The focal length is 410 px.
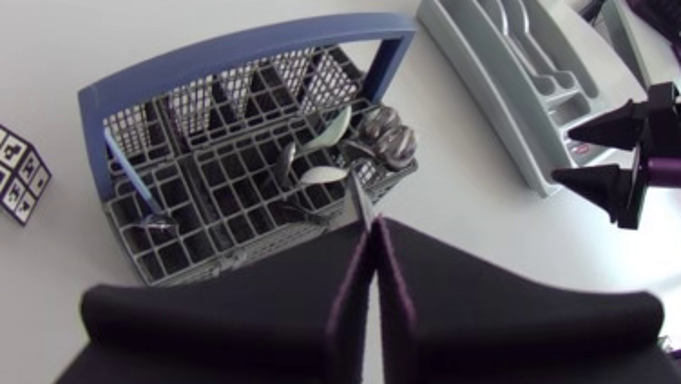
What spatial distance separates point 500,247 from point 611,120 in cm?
19.2

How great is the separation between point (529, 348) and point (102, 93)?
189mm

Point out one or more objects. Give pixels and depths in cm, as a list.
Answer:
- basket [229, 200]: 25.8 cm

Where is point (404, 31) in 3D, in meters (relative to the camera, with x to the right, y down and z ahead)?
(0.040, -0.101, 0.244)

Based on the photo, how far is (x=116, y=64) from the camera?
1.296 ft

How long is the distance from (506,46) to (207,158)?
46.8 cm

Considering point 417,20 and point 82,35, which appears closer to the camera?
point 82,35

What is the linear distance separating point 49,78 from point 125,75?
302 millimetres

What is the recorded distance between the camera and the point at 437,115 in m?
0.51

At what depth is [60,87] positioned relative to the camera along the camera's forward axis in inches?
14.23

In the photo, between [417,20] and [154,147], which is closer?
[154,147]

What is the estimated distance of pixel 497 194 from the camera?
19.07 inches

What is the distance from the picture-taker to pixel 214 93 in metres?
0.29

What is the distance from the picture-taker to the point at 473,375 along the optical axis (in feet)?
0.14

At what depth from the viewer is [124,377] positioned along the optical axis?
0.04 meters

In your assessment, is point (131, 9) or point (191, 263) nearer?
point (191, 263)

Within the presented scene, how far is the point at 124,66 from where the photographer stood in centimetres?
39.9

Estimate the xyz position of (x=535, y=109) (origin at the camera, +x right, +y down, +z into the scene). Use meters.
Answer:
(0.275, -0.110, 0.526)
